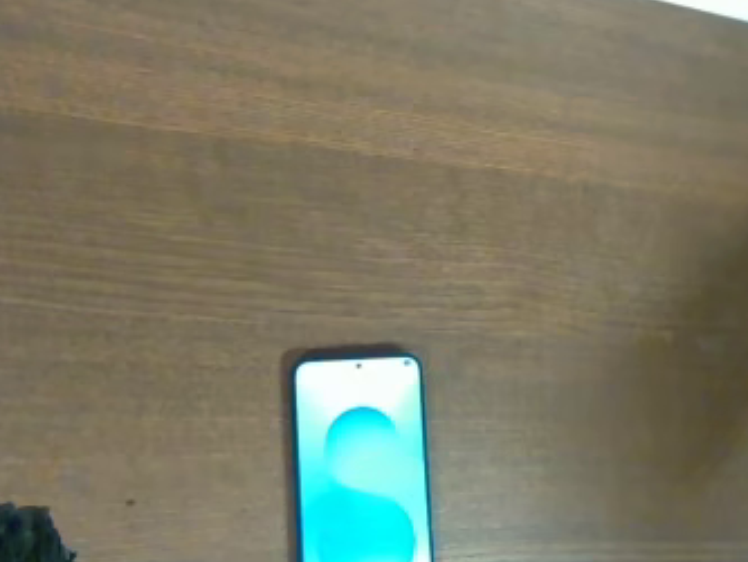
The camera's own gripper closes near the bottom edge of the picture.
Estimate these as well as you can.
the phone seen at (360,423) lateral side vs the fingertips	Left.
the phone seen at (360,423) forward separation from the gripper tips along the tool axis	26 centimeters.
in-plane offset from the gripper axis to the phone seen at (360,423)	Left: 3 centimeters, down: 18 centimeters.
